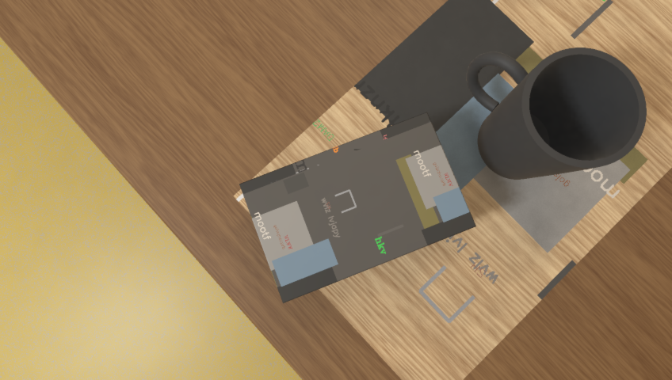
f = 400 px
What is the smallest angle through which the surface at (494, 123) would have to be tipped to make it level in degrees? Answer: 86
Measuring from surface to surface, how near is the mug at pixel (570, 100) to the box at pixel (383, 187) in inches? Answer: 1.8
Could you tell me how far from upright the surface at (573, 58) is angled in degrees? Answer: 3
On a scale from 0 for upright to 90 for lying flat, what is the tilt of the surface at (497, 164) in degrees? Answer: 4
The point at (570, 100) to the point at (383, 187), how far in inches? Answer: 6.7
